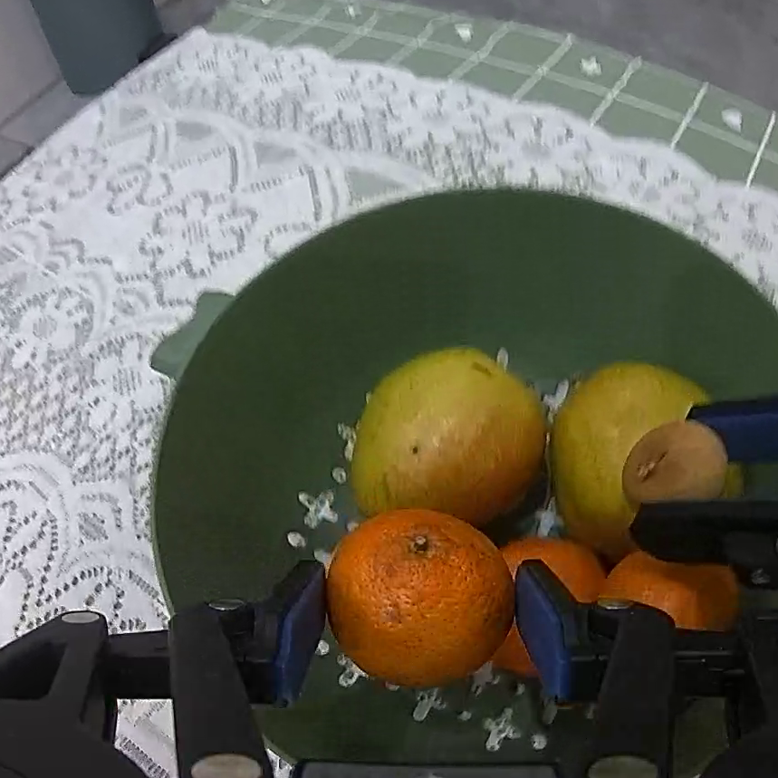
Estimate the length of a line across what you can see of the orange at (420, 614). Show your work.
Physical span ≈ 4.0 cm
Endpoints: (420, 510), (420, 686)
Apparent span = 686 − 510 = 176 px
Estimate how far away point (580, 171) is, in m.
0.34
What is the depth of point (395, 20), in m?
0.45
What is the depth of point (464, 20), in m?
0.44
